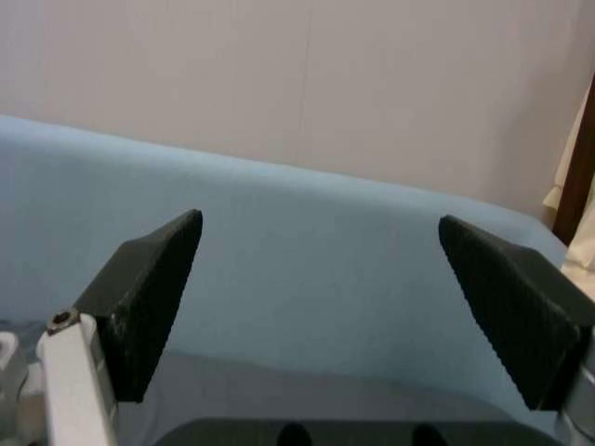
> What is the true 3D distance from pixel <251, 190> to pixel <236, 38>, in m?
Around 0.241 metres.
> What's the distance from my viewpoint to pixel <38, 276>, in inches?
Looks like 15.8 inches.
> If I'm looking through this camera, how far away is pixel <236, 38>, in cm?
Close to 51.5 centimetres.
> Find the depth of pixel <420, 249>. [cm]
Somewhere near 40.1 centimetres.
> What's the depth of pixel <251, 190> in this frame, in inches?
I'd say 15.7 inches.
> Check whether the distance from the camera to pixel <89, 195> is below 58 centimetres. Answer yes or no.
yes
